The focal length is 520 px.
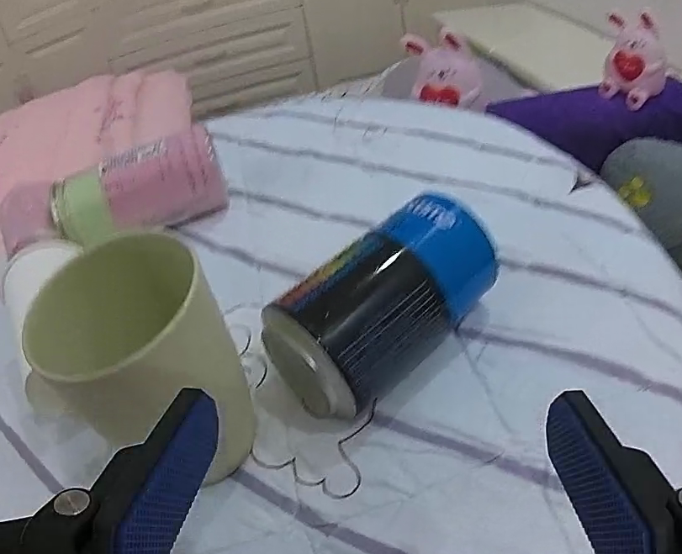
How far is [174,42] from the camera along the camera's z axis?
1772 millimetres

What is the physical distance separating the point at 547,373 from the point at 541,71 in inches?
42.96

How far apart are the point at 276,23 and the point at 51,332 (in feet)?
6.275

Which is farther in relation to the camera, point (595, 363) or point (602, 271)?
point (602, 271)

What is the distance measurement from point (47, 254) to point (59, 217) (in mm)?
73

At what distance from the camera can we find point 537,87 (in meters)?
1.073

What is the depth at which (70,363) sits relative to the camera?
19.4cm

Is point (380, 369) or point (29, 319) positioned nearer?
point (29, 319)

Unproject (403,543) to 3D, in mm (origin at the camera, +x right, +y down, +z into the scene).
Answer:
(23, 107, 188)

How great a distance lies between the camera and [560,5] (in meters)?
1.440

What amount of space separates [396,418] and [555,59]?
124.0 centimetres

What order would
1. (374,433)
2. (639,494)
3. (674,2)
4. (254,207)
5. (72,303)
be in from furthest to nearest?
(674,2)
(254,207)
(374,433)
(72,303)
(639,494)

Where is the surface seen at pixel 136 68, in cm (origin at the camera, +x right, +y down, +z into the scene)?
(-80.5, -79.8, 179.3)

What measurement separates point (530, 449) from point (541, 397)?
0.029 meters

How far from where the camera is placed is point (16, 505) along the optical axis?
219 millimetres

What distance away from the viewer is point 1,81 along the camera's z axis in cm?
166.2

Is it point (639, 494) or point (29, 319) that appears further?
point (29, 319)

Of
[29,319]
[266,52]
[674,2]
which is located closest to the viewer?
[29,319]

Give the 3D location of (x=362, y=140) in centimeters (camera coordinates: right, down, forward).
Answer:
(1.8, -11.8, 44.1)

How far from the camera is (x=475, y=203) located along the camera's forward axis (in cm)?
34.8

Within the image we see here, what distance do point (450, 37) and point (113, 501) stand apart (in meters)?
0.700

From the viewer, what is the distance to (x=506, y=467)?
0.669 ft

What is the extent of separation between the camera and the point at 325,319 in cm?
21.3
